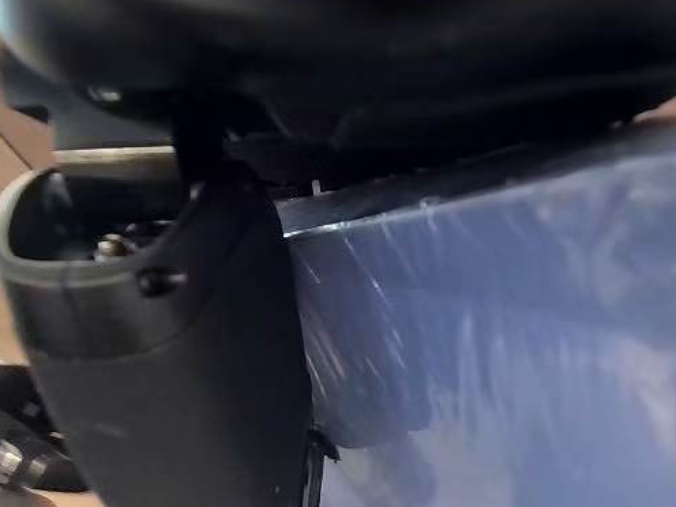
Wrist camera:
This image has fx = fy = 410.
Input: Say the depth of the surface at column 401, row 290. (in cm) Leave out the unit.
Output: 7.9
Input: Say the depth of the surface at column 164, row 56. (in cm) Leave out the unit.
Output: 5.0
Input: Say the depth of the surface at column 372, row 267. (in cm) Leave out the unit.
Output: 8.0
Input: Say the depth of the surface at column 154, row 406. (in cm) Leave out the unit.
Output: 6.2
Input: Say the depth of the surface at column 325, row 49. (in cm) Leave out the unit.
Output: 4.9
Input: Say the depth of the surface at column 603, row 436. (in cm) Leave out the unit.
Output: 7.0
